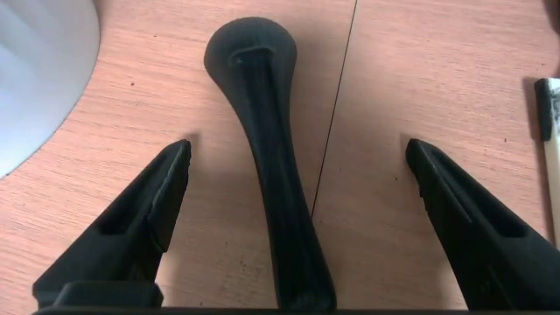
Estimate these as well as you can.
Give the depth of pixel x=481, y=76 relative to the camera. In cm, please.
14.6 cm
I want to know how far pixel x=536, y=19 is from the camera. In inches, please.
6.0 in
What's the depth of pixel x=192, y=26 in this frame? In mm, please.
163 mm
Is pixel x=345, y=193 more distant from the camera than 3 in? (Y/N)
Y
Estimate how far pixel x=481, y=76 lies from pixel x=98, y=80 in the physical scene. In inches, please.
8.0 in
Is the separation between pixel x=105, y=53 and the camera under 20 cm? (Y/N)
Y
